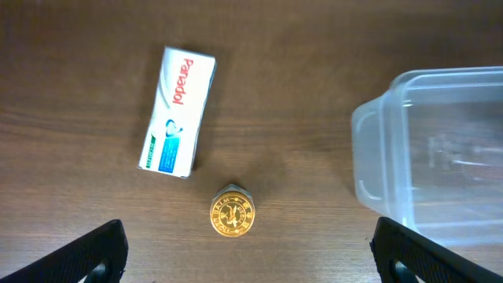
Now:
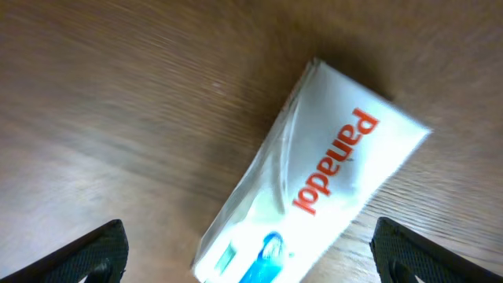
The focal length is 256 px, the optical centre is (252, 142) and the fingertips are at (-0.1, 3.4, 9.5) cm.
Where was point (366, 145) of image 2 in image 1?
[192, 69]
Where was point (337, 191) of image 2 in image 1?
[189, 91]
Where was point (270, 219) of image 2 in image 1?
[165, 113]
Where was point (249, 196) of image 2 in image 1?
[154, 108]
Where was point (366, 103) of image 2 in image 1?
[187, 55]
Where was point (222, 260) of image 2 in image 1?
[150, 147]
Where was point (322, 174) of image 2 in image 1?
[180, 86]
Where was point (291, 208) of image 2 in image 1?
[172, 104]
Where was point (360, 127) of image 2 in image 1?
[187, 64]
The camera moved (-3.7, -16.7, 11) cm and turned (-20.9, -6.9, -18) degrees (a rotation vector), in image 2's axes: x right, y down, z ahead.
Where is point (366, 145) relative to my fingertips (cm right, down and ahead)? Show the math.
In image 1: (192, 69)
Lens distortion: small
Corrected for the turn = (192, 69) rotated by (20.9, 6.9, 18) degrees = (261, -60)
Disparity in y = -60 - 145 = -205 px
Pixels from centre = -60 - 142 = -202 px
Depth = (focal length * move down - pixels from centre * move ahead) / disparity = (256 * (-16.7) - (-202) * 11) / (-205) = (-4275.2 - (-2222)) / (-205) = -2053.2 / (-205) = 10.0 cm
Right of the camera = (x - centre x) * depth / focal length = (366 - 252) * 10.0 / 256 = 4.5 cm
Down from the camera = (y - centre y) * depth / focal length = (145 - 142) * 10.0 / 256 = 0.1 cm
Offset = (right, down, depth) - fingertips = (4.5, 0.1, 10.0) - (-0.1, 3.4, 9.5) = (4.6, -3.3, 0.5) cm
Is that point where the fingertips would close? no
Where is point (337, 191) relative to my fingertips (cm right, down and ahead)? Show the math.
In image 1: (189, 91)
Lens distortion: small
Corrected for the turn = (189, 91) rotated by (20.9, 6.9, 18) degrees = (251, -31)
Disparity in y = -31 - 191 = -222 px
Pixels from centre = -31 - 142 = -173 px
Depth = (focal length * move down - pixels from centre * move ahead) / disparity = (256 * (-16.7) - (-173) * 11) / (-222) = (-4275.2 - (-1903)) / (-222) = -2372.2 / (-222) = 10.7 cm
Right of the camera = (x - centre x) * depth / focal length = (337 - 252) * 10.7 / 256 = 3.6 cm
Down from the camera = (y - centre y) * depth / focal length = (191 - 142) * 10.7 / 256 = 2.0 cm
Offset = (right, down, depth) - fingertips = (3.6, 2.0, 10.7) - (-0.1, 3.4, 9.5) = (3.7, -1.4, 1.2) cm
Is that point where the fingertips would close? no
